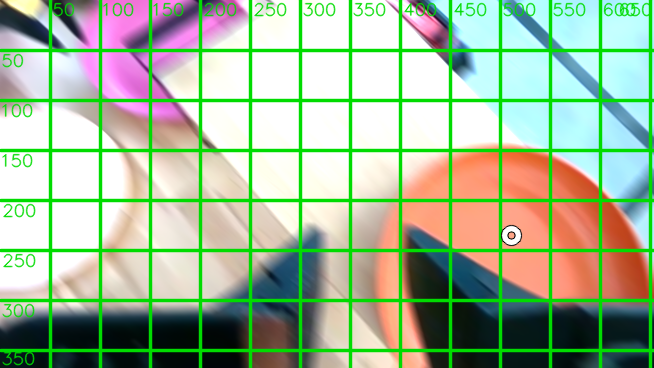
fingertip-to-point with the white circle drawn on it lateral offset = 122 millimeters right.
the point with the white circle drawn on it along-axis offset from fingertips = 122 millimeters.
